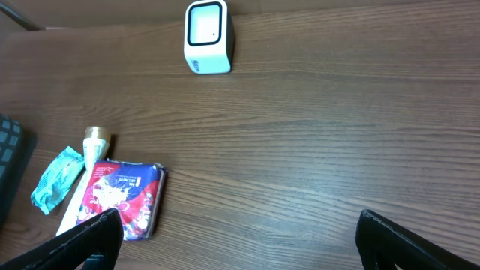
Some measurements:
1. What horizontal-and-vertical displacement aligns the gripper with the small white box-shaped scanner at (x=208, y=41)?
5.9cm to the left, 3.9cm up
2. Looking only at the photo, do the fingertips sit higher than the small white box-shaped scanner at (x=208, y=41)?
no
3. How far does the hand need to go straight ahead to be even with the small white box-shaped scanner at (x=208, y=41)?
42.5cm
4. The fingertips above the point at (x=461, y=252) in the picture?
yes
